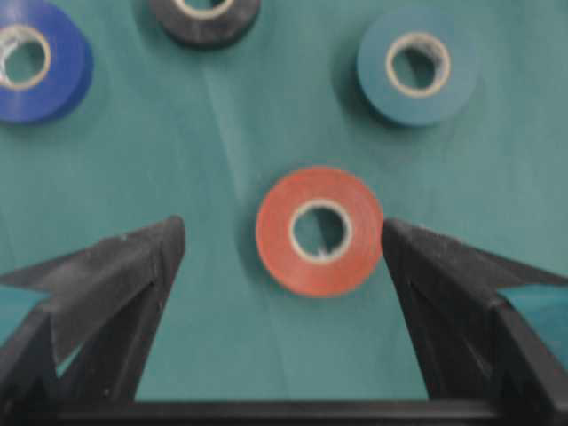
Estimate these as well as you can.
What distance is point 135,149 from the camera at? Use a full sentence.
The depth of point 135,149 is 0.343 m.

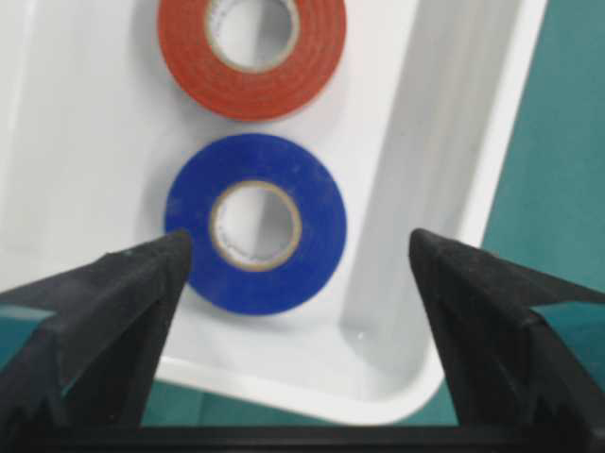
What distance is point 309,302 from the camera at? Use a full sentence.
The depth of point 309,302 is 0.267 m.

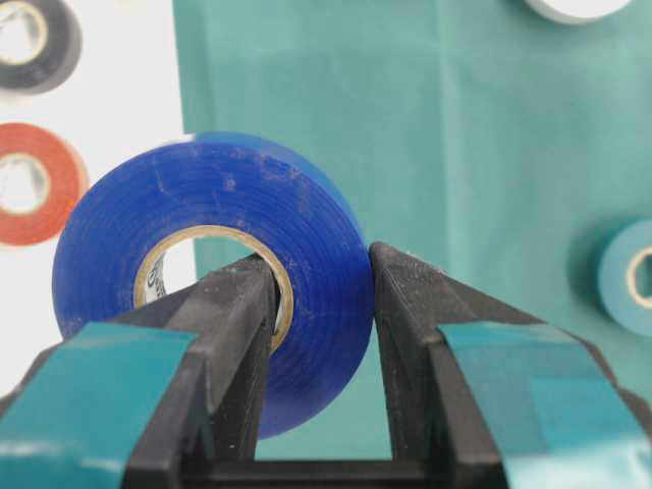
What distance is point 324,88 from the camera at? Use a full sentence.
The depth of point 324,88 is 0.407 m.

